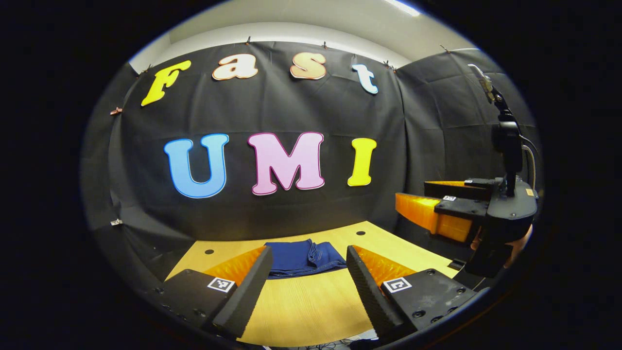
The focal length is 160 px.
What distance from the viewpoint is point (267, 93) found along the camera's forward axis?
0.622 m

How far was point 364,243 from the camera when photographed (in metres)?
0.678

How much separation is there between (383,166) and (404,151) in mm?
245

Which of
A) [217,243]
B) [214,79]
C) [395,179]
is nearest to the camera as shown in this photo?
[214,79]

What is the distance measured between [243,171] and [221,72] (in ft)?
2.042

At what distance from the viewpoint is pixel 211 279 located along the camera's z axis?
60mm

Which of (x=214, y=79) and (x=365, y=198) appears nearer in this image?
(x=214, y=79)

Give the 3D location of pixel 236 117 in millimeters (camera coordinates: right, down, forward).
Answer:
(-333, -310, 598)

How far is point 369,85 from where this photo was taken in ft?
2.596

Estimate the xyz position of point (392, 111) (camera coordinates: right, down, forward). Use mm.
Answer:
(567, -525, 879)

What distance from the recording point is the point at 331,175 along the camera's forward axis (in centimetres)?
80.0

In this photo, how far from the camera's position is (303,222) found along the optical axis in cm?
80.4

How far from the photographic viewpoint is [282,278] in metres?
0.468

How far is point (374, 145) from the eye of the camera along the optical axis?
86.2 centimetres

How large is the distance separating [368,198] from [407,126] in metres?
0.654

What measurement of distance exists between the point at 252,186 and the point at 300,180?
0.736ft

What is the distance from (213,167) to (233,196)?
17.6 centimetres

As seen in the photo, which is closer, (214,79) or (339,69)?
(214,79)

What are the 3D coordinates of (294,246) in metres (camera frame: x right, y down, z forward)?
(-0.078, 0.387, 0.697)

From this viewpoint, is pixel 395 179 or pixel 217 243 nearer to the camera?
pixel 217 243

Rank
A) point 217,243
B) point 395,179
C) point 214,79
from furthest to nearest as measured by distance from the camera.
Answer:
1. point 395,179
2. point 217,243
3. point 214,79

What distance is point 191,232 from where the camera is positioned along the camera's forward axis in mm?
647

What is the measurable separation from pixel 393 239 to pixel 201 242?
107.8 cm
